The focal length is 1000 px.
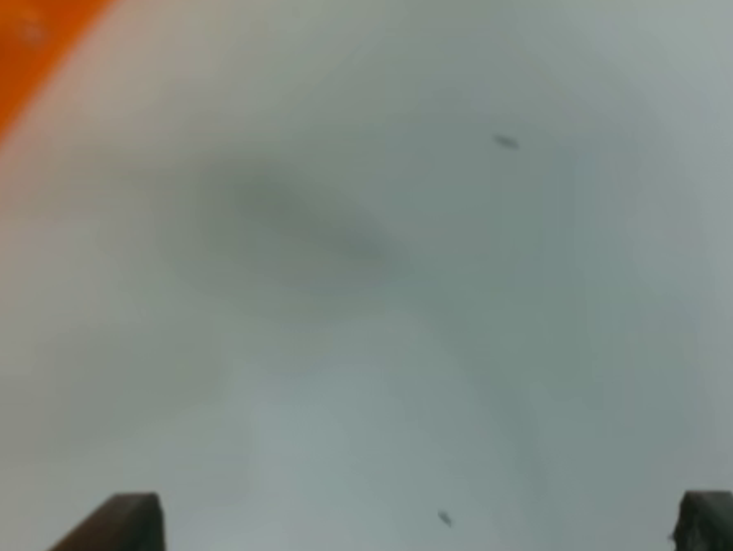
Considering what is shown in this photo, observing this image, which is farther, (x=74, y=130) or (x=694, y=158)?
(x=694, y=158)

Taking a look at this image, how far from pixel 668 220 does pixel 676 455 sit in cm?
7.5

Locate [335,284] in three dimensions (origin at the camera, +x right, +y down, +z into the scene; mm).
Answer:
(-9, 3, 283)

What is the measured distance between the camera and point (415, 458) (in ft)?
0.884

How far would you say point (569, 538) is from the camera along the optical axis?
271 millimetres

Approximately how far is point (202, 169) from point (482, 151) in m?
0.086

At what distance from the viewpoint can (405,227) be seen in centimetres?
29.4

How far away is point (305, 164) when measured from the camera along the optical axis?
0.294 meters

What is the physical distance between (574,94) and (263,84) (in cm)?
10.1

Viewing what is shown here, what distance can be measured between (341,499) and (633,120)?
0.519 ft

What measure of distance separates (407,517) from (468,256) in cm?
7.9

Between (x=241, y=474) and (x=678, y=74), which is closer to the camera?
(x=241, y=474)

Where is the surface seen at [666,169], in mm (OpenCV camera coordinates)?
(97, -34, 323)

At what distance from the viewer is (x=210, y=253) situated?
0.278 m

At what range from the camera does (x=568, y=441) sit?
281 mm

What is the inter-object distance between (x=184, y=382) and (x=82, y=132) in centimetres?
7.7

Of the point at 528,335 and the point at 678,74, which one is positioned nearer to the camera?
the point at 528,335

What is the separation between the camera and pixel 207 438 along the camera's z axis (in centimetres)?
25.9

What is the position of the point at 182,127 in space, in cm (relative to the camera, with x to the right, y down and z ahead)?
(-5.2, -4.2, 28.9)

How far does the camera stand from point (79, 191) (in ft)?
0.903

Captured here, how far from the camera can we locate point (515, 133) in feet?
1.031
